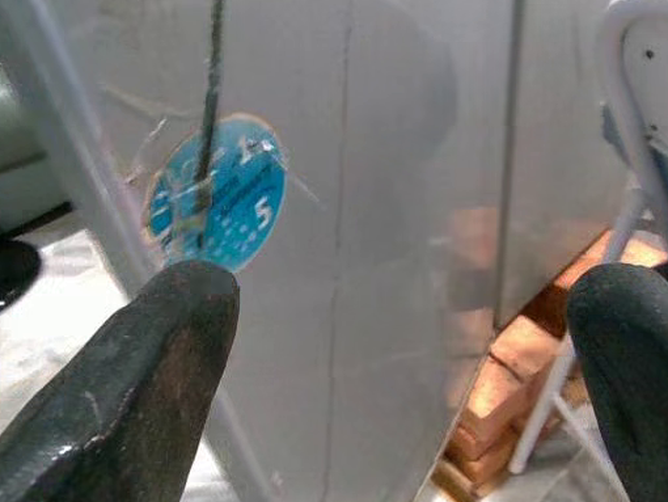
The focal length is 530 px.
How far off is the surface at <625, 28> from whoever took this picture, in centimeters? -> About 37.4 centimeters.
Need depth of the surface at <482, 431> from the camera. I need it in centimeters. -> About 76.3 centimeters.
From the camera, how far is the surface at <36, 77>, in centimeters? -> About 18.0 centimeters.
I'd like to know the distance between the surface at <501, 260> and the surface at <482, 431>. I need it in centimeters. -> About 25.4 centimeters.
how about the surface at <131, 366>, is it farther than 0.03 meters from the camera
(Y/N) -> Y.
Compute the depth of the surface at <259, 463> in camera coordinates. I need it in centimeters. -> About 32.8 centimeters.
